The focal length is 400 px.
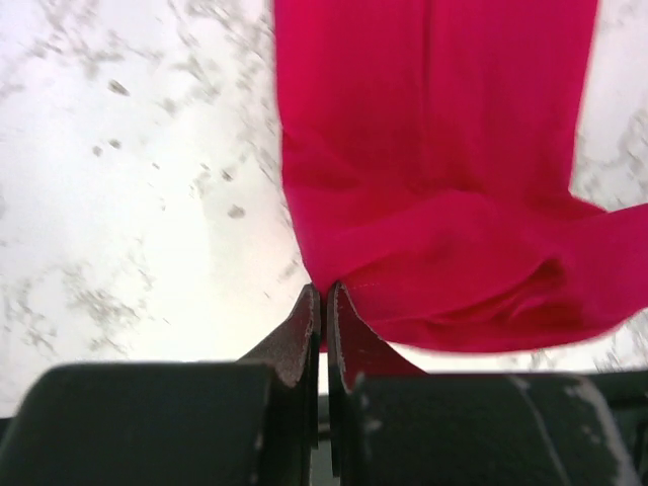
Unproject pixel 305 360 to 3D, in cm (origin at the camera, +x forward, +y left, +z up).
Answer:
(8.0, 0.5, -2.3)

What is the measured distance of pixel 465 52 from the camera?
25.4cm

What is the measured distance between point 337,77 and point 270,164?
0.070 m

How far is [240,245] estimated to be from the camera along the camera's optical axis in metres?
0.273

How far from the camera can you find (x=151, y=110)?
9.79 inches

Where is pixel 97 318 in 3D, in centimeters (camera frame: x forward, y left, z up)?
(26.6, 15.7, -5.0)

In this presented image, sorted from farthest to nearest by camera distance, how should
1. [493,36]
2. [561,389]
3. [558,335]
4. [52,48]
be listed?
[558,335]
[493,36]
[52,48]
[561,389]

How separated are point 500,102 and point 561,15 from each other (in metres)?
0.078

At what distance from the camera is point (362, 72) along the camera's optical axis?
0.248 metres

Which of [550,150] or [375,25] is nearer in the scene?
[375,25]

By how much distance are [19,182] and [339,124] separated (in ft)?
0.665

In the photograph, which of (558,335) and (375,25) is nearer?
(375,25)

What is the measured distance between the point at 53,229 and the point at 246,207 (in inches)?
4.84

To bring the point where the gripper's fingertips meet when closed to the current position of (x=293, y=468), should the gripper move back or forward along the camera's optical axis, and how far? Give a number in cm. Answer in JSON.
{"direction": "back", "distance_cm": 8.9}

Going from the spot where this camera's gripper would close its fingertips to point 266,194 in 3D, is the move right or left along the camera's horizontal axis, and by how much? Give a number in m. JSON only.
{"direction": "left", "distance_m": 0.041}

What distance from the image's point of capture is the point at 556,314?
28.4cm

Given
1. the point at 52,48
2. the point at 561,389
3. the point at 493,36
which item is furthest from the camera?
the point at 493,36

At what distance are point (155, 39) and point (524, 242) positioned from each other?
271 mm

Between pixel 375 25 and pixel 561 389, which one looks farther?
pixel 375 25

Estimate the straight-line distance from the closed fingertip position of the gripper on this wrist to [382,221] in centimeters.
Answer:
11.8

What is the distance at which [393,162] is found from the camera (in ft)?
0.849

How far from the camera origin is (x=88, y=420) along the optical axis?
31 mm

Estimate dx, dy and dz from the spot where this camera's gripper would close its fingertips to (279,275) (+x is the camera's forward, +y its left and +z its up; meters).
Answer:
(0.132, 0.033, -0.004)

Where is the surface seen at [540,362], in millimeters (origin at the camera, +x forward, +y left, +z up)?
(331, -177, -100)

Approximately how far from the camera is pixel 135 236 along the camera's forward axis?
0.855 ft

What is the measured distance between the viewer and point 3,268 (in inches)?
9.87

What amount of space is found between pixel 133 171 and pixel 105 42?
7.8 centimetres
